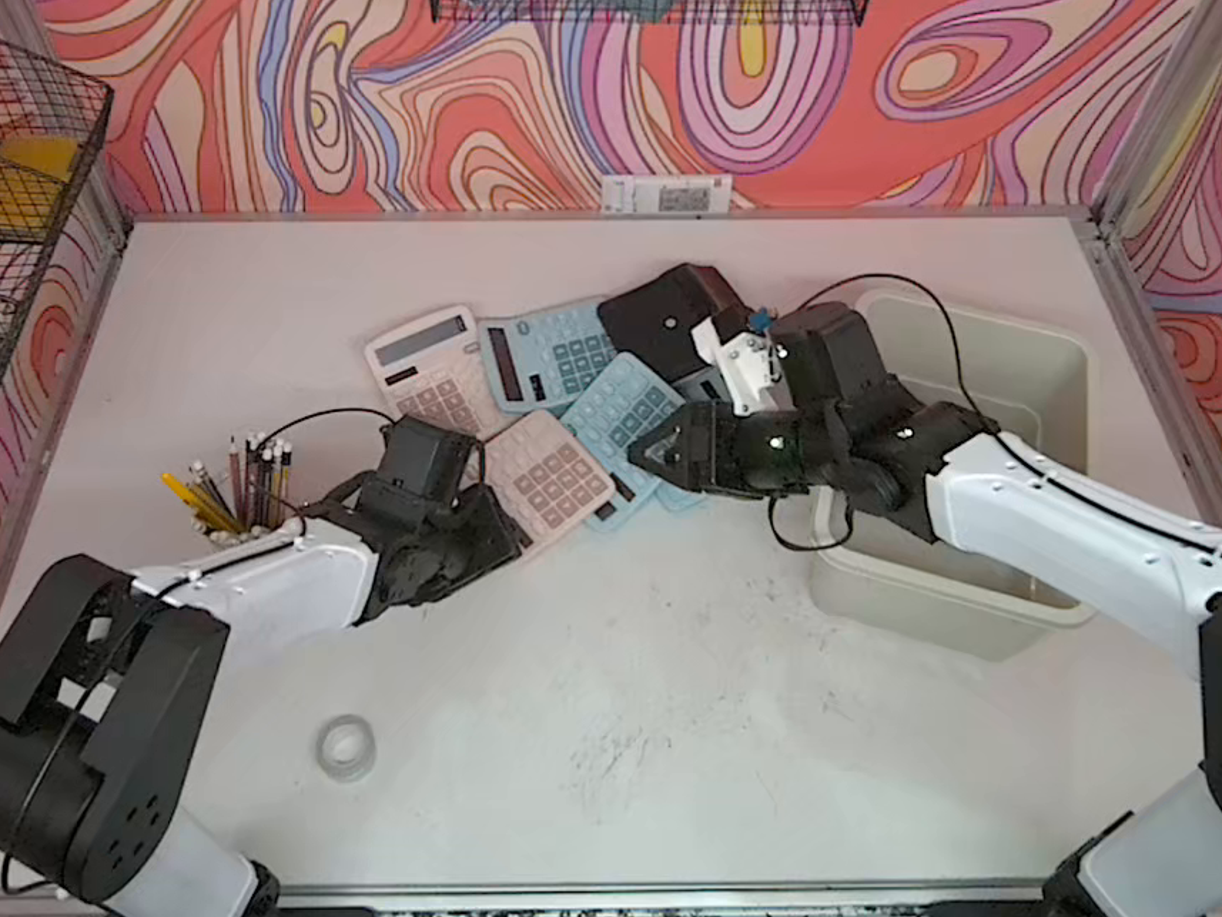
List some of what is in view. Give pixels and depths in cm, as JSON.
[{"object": "clear tape roll", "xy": [344, 749], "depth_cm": 84.5}, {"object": "yellow sticky notes", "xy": [17, 197], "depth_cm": 80.4}]
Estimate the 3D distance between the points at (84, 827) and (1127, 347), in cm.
107.2
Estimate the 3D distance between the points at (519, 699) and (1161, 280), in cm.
85.7
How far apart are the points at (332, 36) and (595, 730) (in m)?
0.723
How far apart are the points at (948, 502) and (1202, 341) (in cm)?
67.5
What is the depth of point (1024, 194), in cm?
126.0
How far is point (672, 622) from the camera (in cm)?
91.7
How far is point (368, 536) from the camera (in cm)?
67.2
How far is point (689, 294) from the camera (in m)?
1.074
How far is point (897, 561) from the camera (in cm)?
79.0
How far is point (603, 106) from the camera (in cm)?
116.0
